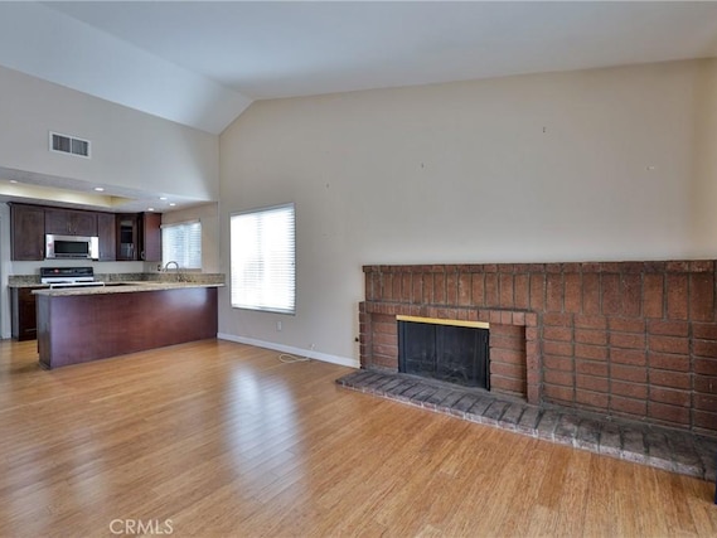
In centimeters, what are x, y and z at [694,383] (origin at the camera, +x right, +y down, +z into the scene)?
(239, 82, 280)

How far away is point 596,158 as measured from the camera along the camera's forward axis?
10.4 ft

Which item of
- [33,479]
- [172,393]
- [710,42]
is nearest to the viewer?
[33,479]

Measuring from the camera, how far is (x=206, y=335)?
19.9 ft

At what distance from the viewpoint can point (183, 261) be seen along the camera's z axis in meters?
6.81

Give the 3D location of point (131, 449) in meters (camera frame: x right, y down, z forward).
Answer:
(-1.58, 1.25, 2.53)

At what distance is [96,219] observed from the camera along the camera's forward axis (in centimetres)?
700

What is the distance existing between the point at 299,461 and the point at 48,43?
181 inches

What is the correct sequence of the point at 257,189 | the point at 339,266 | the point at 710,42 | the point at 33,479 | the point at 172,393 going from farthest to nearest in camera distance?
the point at 257,189, the point at 339,266, the point at 172,393, the point at 710,42, the point at 33,479

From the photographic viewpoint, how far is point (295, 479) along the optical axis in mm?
2213

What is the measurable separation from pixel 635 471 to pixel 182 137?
20.4 ft

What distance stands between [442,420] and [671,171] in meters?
2.58

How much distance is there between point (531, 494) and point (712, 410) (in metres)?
1.66

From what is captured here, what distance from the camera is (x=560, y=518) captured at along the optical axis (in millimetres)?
1932

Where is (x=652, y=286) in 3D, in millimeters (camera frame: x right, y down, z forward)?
(2197, 133, 2927)

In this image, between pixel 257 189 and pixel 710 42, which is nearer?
pixel 710 42

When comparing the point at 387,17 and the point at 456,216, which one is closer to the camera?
the point at 387,17

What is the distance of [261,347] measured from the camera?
18.0ft

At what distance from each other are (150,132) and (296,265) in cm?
274

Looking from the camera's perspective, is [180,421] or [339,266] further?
[339,266]

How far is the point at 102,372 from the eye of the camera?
4286 mm

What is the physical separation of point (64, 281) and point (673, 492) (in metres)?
8.48

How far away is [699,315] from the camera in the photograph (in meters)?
2.79
